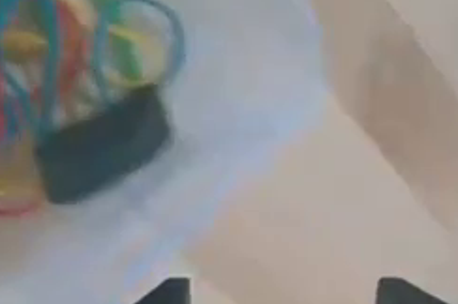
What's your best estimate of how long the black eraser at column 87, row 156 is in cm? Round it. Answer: 5
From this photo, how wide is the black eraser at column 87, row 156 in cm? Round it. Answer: 2
